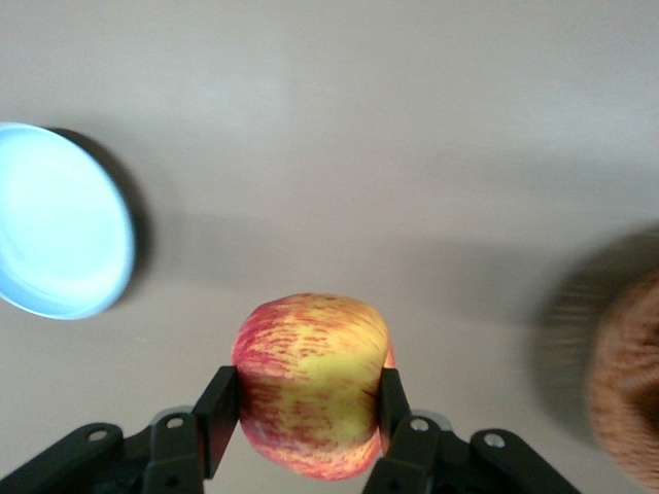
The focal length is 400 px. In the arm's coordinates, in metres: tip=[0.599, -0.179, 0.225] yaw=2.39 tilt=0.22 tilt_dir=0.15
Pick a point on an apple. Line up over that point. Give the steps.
Apple: pixel (311, 397)
Where the gripper would land: (307, 402)
Gap right in the image ≈ 0.008 m
Gap up in the image ≈ 0.022 m
Image right, in the arm's axes = (cos(yaw), sin(yaw)) = (cos(2.39), sin(2.39)) = (-0.731, 0.683)
Image up, in the arm's axes = (-sin(yaw), cos(yaw)) = (-0.683, -0.731)
Move = gap right × image right + gap up × image up = 0.008 × (-0.731, 0.683) + 0.022 × (-0.683, -0.731) = (-0.021, -0.011) m
New position = tip + move = (0.599, -0.179) + (-0.021, -0.011) = (0.578, -0.190) m
Length of the move = √((-0.021)² + (-0.011)²) = 0.024 m
Lined up already (within 0.02 m)? 0.024 ≥ 0.02, so no
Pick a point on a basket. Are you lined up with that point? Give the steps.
Basket: pixel (628, 395)
Where the gripper would land: (307, 402)
Gap right in the image ≈ 0.246 m
Gap up in the image ≈ -0.115 m
Image right, in the arm's axes = (cos(yaw), sin(yaw)) = (cos(2.39), sin(2.39)) = (-0.731, 0.683)
Image up, in the arm's axes = (-sin(yaw), cos(yaw)) = (-0.683, -0.731)
Move = gap right × image right + gap up × image up = 0.246 × (-0.731, 0.683) + (-0.115) × (-0.683, -0.731) = (-0.101, 0.252) m
New position = tip + move = (0.599, -0.179) + (-0.101, 0.252) = (0.498, 0.073) m
Length of the move = √((-0.101)² + 0.252²) = 0.271 m
Lined up (within 0.02 m)? 0.271 ≥ 0.02, so no
